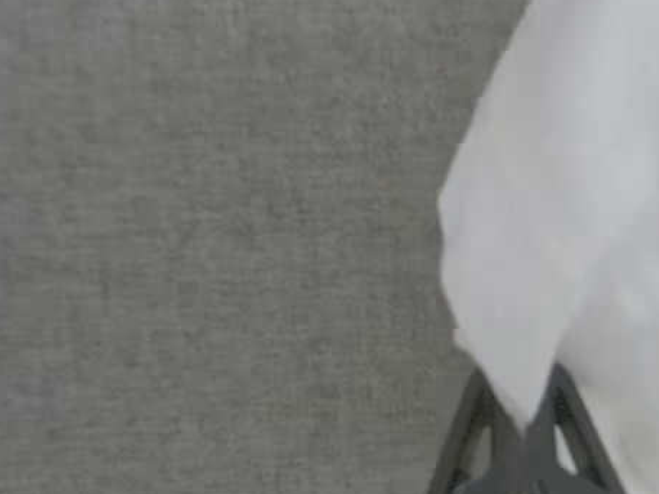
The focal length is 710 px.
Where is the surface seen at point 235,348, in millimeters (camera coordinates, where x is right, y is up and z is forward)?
(-15, -17, 124)

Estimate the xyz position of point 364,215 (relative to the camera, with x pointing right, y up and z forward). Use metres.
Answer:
(0.006, 0.005, 0.120)

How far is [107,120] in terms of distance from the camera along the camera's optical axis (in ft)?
0.413

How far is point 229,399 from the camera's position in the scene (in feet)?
0.409

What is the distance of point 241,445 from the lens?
125mm

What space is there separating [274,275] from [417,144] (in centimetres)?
3.2

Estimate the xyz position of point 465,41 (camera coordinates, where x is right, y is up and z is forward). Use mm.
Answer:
(22, 34, 116)

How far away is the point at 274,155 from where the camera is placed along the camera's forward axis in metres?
0.122

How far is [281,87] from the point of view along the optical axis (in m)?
0.121

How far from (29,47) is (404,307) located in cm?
7.1

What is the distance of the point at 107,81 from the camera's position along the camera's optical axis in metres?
0.126

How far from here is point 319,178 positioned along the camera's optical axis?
12.1 centimetres

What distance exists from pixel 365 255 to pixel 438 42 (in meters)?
0.037

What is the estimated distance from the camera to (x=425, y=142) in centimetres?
11.8

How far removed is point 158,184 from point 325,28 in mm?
36

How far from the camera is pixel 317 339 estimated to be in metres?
0.122
